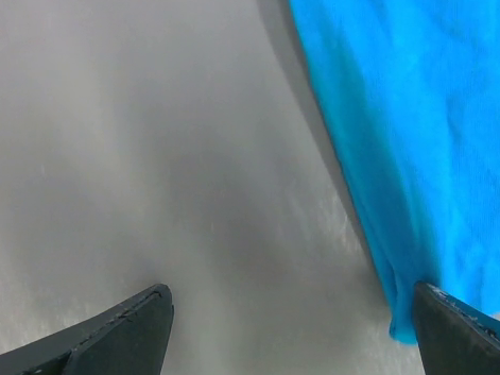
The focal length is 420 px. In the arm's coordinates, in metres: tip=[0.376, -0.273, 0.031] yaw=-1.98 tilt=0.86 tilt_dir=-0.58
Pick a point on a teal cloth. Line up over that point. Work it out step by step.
Teal cloth: at (469, 99)
Going straight down, the gripper lands at: (285, 289)
Gap right in the picture ≈ 0.055 m
Gap up in the picture ≈ 0.065 m
Picture right, in the arm's axes = (cos(yaw), sin(yaw)) = (cos(-1.98), sin(-1.98)) = (-0.398, -0.917)
Picture up, in the arm's axes = (-sin(yaw), cos(yaw)) = (0.917, -0.398)
Move = gap right * picture right + gap up * picture up = 0.055 * (-0.398, -0.917) + 0.065 * (0.917, -0.398) = (0.038, -0.076) m
New position = tip + move = (0.376, -0.273) + (0.038, -0.076) = (0.414, -0.349) m
Distance to move = sqrt(0.038^2 + (-0.076)^2) = 0.085 m
Lined up already (within 0.02 m)? 0.085 >= 0.02, so no
